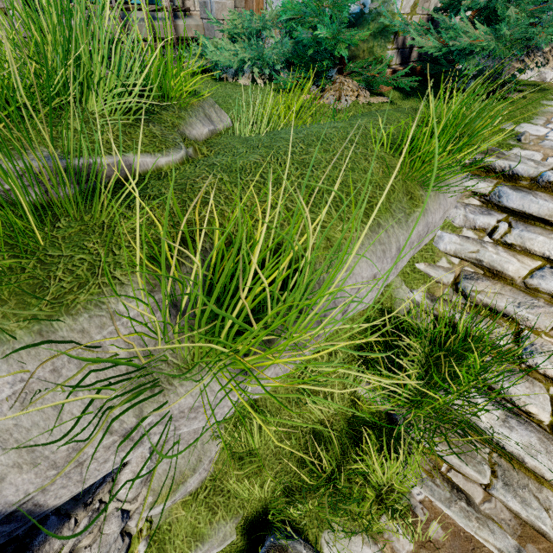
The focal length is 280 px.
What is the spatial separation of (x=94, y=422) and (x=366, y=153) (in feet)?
8.63

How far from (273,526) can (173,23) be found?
661 cm

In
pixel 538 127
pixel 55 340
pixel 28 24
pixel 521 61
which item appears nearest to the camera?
pixel 55 340

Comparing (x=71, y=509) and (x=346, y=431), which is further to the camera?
(x=346, y=431)

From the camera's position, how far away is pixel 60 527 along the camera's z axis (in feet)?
5.46

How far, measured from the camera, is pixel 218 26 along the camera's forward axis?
4609 millimetres

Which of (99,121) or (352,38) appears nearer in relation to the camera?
(99,121)

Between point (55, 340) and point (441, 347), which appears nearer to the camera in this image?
point (55, 340)

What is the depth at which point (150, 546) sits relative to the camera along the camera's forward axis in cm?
237

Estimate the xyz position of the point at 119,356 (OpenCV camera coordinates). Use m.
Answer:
(-0.69, 0.35, 1.21)

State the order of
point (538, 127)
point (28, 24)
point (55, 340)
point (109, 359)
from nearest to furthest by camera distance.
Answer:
point (109, 359) → point (55, 340) → point (28, 24) → point (538, 127)

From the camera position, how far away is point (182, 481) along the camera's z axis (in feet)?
7.89

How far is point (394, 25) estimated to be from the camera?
385 centimetres

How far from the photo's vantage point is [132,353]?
1242mm

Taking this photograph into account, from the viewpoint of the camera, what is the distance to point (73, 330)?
1.10 m

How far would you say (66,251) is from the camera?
1283mm

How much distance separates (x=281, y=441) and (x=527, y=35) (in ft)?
16.7

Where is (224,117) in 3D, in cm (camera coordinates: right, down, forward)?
(-59, -181, 313)

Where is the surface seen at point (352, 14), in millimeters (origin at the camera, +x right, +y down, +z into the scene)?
(1135, -3938, 4152)

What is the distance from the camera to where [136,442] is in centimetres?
101

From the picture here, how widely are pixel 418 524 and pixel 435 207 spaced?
2.54 m

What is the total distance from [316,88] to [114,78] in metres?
3.06

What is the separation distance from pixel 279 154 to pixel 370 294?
129 centimetres
